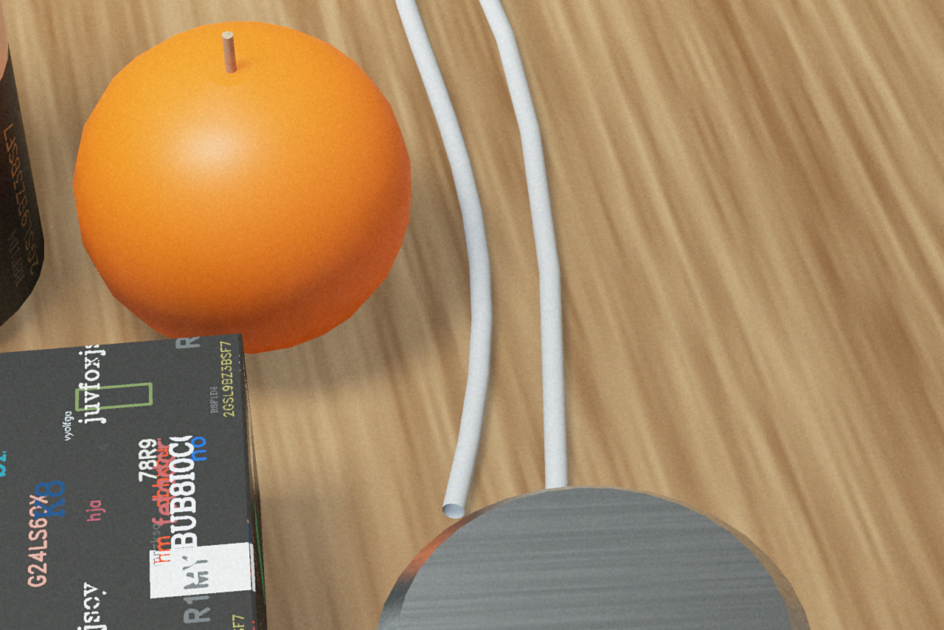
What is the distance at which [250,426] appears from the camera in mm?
582

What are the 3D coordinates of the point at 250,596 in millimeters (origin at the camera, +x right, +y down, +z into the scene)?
(-43, 55, 524)

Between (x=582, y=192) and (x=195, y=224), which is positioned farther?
(x=582, y=192)

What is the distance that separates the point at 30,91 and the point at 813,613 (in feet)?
0.852

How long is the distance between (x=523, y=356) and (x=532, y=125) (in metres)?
0.077

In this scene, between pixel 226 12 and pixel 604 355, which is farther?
pixel 226 12

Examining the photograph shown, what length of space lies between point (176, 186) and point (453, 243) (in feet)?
0.319

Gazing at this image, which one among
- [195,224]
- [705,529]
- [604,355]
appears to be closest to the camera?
[705,529]

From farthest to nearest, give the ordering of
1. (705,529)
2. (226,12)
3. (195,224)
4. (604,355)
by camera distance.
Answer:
(226,12) > (604,355) > (195,224) > (705,529)

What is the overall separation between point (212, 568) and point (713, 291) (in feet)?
0.583

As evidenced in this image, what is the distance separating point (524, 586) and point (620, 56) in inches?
11.38

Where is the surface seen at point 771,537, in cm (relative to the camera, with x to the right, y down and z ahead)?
(6.7, 5.0, 60.3)

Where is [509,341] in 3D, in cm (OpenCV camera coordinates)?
(0.9, 0.6, 64.6)

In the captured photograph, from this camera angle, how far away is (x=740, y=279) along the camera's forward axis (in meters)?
0.659

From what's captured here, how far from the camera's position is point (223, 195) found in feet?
1.946

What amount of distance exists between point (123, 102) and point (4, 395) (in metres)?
0.082

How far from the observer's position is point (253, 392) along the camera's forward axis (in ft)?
2.086

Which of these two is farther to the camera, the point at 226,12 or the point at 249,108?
the point at 226,12

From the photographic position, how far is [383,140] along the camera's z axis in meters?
0.613

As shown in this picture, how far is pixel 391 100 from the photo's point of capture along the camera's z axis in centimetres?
70.7

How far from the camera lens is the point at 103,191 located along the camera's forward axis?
60.6 centimetres

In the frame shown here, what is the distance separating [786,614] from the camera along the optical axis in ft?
1.475

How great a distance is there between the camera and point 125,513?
0.539m
